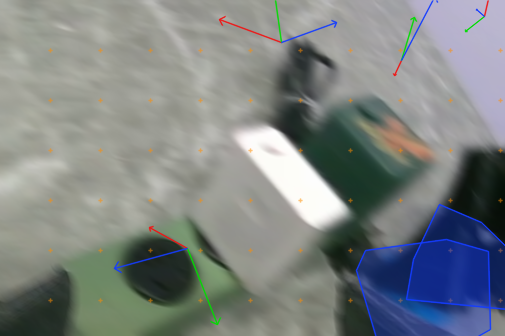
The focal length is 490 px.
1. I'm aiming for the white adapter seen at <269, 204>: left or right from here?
right
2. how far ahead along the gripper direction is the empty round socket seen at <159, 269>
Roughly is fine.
5 cm
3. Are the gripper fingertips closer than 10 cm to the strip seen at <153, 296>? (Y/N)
Y
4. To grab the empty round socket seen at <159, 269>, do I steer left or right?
left
